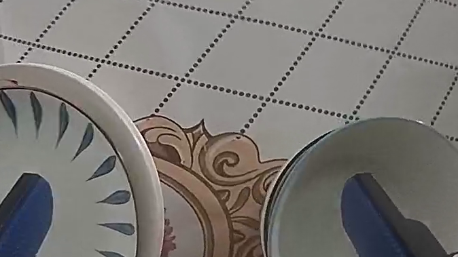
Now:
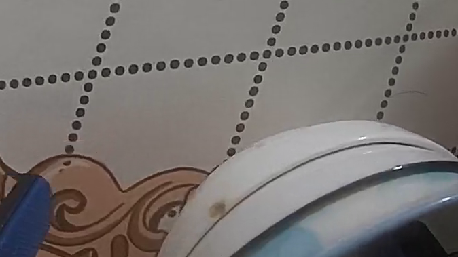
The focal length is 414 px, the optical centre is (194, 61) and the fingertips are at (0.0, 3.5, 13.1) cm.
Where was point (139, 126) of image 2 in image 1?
[280, 131]
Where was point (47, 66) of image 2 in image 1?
[247, 88]
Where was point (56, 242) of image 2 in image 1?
[211, 179]
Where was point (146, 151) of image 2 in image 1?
[279, 145]
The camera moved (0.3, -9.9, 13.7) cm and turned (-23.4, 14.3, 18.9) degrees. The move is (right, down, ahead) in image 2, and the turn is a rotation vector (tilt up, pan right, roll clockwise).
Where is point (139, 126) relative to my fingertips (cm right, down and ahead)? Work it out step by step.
In image 1: (280, 131)
Lens distortion: small
Corrected for the turn = (280, 131) rotated by (23.4, -14.3, -18.9) degrees = (166, -53)
Shift in y = -53 - 126 = -179 px
Pixels from centre = -53 - 61 = -114 px
Depth = (focal length * move down - pixels from centre * move ahead) / shift = (414 * (-9.9) - (-114) * 13.7) / (-179) = (-4098.6 - (-1561.8)) / (-179) = -2536.8 / (-179) = 14.2 cm
Right of the camera = (x - centre x) * depth / focal length = (139 - 194) * 14.2 / 414 = -1.9 cm
Down from the camera = (y - centre y) * depth / focal length = (126 - 61) * 14.2 / 414 = 2.2 cm
Offset = (right, down, depth) - fingertips = (-1.9, 2.2, 14.2) - (0.0, 3.5, 13.1) = (-1.9, -1.3, 1.1) cm
Between the fingers? maybe
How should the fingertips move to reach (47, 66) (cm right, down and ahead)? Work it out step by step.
In image 1: (247, 88)
Lens distortion: small
Corrected for the turn = (247, 88) rotated by (23.4, -14.3, -18.9) degrees = (120, -87)
Shift in y = -87 - 66 = -153 px
Pixels from centre = -87 - 61 = -148 px
Depth = (focal length * move down - pixels from centre * move ahead) / shift = (414 * (-9.9) - (-148) * 13.7) / (-153) = (-4098.6 - (-2027.6)) / (-153) = -2071 / (-153) = 13.5 cm
Right of the camera: about -5.0 cm
Down from the camera: about 0.2 cm
Offset = (right, down, depth) - fingertips = (-5.0, 0.2, 13.5) - (0.0, 3.5, 13.1) = (-5.0, -3.3, 0.4) cm
Between the fingers? no
